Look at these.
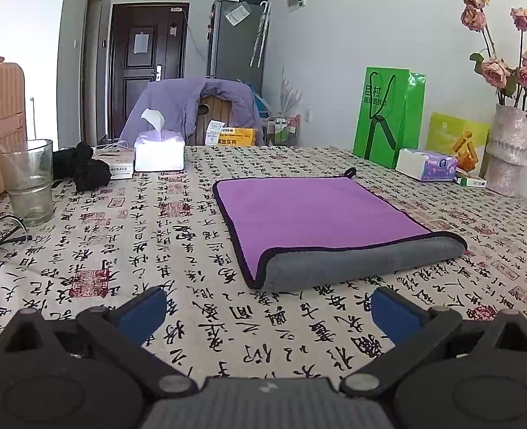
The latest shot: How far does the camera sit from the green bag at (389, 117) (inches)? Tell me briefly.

Depth: 31.5 inches.

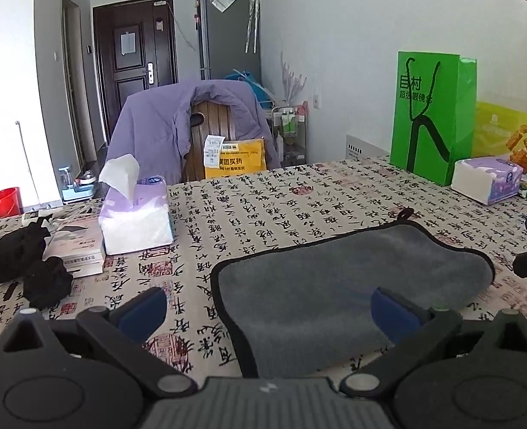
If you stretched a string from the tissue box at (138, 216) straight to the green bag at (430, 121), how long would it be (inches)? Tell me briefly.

Close to 23.0 inches.

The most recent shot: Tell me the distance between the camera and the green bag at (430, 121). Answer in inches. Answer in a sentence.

The depth is 23.3 inches.

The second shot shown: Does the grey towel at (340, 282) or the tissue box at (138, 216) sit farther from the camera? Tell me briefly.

Probably the tissue box.

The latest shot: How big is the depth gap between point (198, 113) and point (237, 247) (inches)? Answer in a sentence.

It's 23.7 inches farther away.

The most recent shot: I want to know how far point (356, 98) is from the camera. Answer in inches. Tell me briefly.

About 60.1 inches from the camera.

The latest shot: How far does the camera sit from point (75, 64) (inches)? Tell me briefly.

127.4 inches or so.

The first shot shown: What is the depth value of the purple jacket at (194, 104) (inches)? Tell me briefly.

Around 46.3 inches.

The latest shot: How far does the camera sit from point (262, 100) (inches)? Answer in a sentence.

Point (262, 100) sits about 96.8 inches away.

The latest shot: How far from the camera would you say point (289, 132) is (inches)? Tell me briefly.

Approximately 80.7 inches.

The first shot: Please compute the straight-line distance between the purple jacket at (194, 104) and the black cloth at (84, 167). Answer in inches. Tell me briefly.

30.0 inches

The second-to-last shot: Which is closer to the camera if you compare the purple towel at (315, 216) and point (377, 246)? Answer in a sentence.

Point (377, 246) is the nearer one.

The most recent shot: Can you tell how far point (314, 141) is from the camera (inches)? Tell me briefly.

83.5 inches, roughly.

